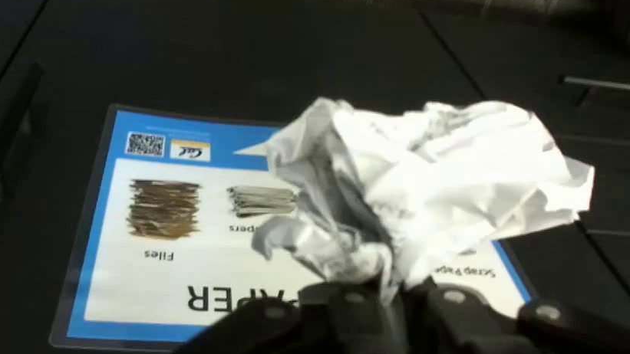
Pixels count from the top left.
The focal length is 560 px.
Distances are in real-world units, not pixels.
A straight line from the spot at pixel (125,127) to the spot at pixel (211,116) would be 2.9 inches long.
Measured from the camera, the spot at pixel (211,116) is 18.2 inches away.
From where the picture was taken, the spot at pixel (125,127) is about 16.6 inches away.
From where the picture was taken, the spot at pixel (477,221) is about 5.6 inches away.
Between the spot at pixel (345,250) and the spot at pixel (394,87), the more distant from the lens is the spot at pixel (394,87).
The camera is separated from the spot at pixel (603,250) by 17.1 inches.
